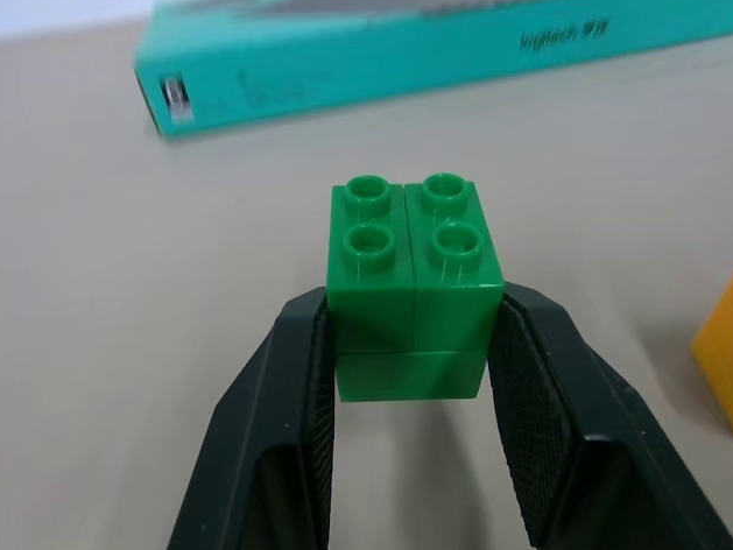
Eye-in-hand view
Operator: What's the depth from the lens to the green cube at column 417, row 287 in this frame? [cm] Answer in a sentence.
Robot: The distance from the camera to the green cube at column 417, row 287 is 8.2 cm.
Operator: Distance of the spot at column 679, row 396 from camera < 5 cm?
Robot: No.
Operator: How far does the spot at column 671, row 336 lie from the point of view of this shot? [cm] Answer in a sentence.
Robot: The depth of the spot at column 671, row 336 is 12.6 cm.
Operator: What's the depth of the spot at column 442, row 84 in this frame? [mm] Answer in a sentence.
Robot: The spot at column 442, row 84 is at a depth of 272 mm.
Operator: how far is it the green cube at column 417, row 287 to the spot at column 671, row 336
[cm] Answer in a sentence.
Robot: Between the green cube at column 417, row 287 and the spot at column 671, row 336, the distance is 8.9 cm.
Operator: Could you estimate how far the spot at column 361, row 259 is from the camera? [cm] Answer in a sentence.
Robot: From the viewpoint of this photo, the spot at column 361, row 259 is 8.1 cm away.
